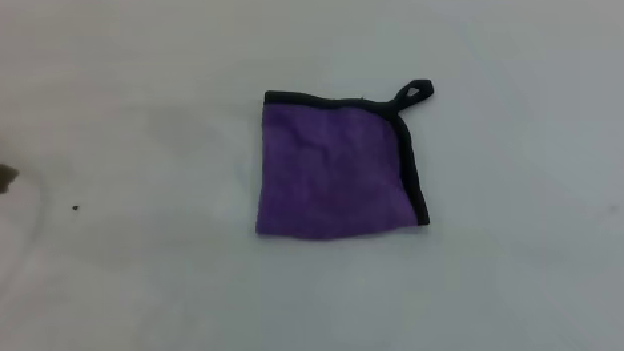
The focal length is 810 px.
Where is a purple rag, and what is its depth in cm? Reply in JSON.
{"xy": [341, 177], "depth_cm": 56.5}
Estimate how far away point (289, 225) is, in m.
0.551
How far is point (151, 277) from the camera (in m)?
0.534
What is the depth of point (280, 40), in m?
0.638
